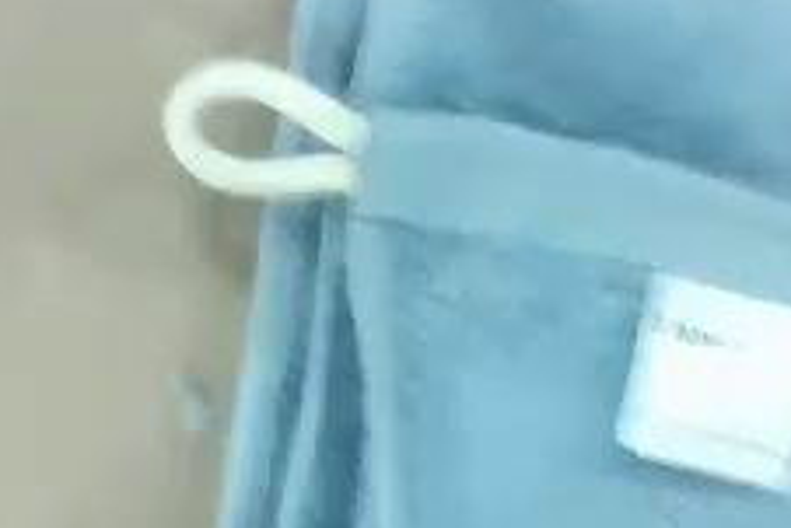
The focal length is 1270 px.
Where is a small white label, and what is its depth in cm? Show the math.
Position in the image: (726, 382)
Edges: (706, 474), (750, 297)
Size in pixels = sqrt((750 - 706)^2 + (474 - 297)^2) = 182 px
Physical size ≈ 3.1 cm
Depth = focal length * physical size / size in pixels = 1270 * 3.1 / 182 = 21.6 cm
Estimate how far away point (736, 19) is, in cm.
21.8
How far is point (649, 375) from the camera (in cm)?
21.4
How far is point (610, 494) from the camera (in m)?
0.222
